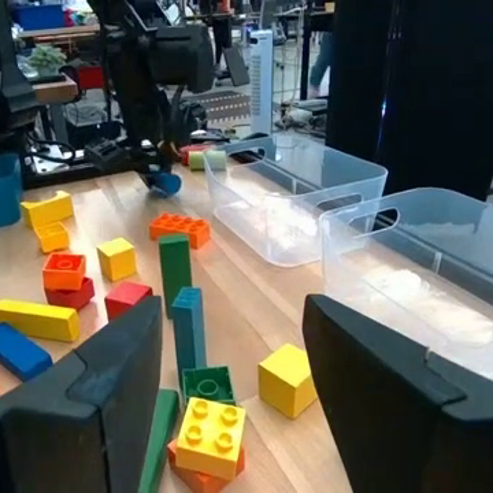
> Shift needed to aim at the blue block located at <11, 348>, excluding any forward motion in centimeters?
15.2 centimeters left; 14.1 centimeters down
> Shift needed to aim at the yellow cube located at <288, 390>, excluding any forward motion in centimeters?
5.1 centimeters right; 12.8 centimeters down
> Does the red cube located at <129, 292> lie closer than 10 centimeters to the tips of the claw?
no
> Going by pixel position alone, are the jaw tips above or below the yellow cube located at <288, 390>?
above
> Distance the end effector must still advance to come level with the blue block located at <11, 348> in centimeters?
20.2 centimeters
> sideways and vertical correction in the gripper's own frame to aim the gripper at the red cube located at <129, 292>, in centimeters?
6.4 centimeters left; 11.4 centimeters down
